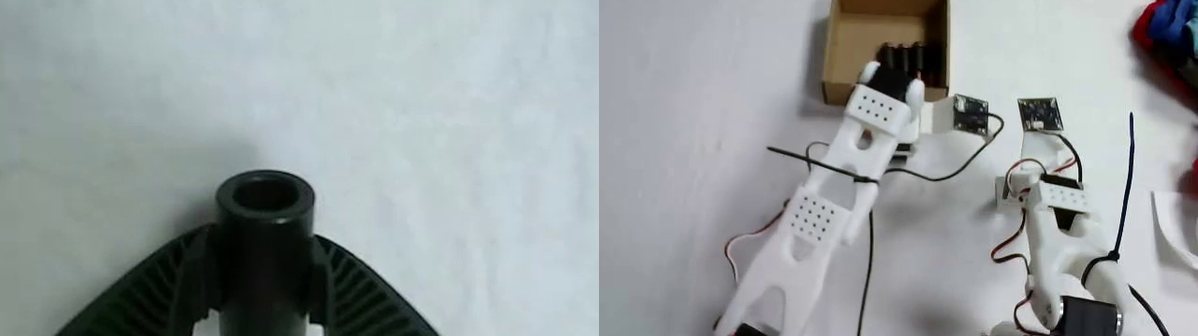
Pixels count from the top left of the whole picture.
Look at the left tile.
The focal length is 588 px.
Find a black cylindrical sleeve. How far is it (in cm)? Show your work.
Pixel: (264, 263)
Opposite edges: (224, 266), (315, 266)
Apparent size = 315 - 224 = 91 px
Actual size: about 1.8 cm
Distance from the camera = focal length * actual size / apparent size = 588 * 1.8 / 91 = 11.6 cm
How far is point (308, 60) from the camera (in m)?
0.122
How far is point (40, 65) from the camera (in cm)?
12.0
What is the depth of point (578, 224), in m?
0.128
